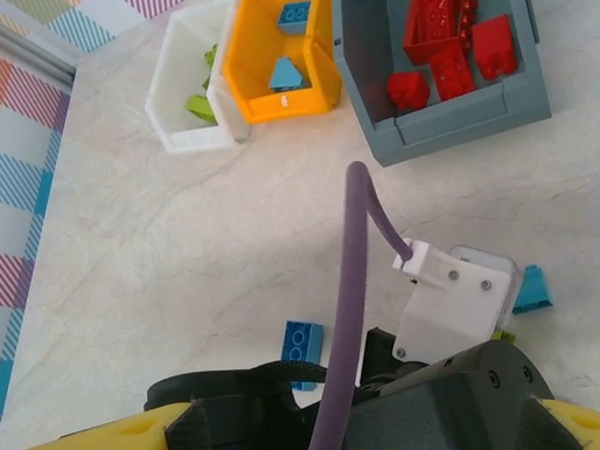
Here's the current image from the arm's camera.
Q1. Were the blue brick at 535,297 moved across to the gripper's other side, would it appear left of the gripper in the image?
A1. Yes

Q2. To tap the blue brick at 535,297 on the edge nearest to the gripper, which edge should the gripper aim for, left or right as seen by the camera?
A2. Left

